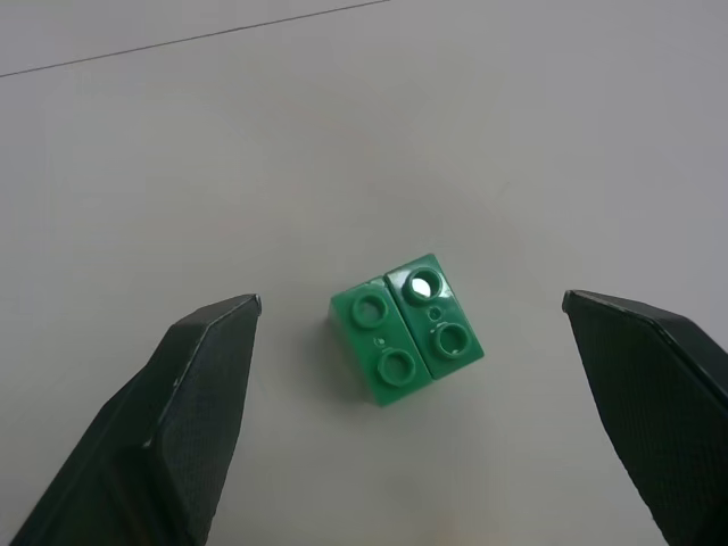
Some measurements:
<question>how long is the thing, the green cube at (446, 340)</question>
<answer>About 3 cm</answer>
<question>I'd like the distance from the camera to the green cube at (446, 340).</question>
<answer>About 13 cm</answer>
